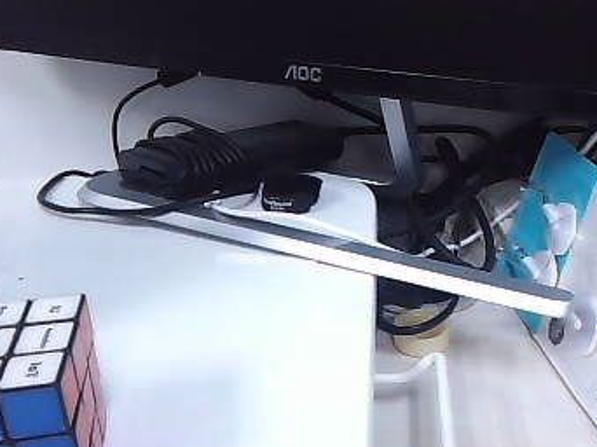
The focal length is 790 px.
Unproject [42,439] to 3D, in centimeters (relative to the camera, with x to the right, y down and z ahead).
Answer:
(-8.0, 6.7, 25.3)

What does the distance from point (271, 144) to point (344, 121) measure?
0.287 feet

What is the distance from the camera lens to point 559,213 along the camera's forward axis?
433 mm

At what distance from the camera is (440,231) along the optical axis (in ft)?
1.68

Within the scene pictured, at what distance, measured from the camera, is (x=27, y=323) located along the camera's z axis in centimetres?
27.8

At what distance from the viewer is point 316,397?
0.32 metres

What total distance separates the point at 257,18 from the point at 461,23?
0.12m

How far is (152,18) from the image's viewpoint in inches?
19.53

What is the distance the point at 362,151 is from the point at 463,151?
0.08 metres

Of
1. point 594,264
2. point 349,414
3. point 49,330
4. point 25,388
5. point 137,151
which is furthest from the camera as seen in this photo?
point 137,151

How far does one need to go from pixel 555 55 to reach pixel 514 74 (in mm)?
22

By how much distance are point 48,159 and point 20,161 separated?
0.03m

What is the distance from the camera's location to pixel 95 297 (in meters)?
0.41

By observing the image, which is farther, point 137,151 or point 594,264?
point 137,151

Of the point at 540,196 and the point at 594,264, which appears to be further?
the point at 540,196

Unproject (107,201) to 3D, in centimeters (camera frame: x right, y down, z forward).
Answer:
(-11.9, -1.4, 50.2)

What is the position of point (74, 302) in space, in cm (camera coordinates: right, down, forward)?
(-8.0, 2.8, 28.9)

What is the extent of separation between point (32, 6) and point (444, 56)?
29.9 centimetres

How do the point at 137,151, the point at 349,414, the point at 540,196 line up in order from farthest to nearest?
the point at 137,151 > the point at 540,196 > the point at 349,414

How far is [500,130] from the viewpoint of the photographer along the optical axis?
581 millimetres

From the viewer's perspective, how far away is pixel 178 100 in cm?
61.5

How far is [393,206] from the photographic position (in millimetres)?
515

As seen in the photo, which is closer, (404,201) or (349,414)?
(349,414)
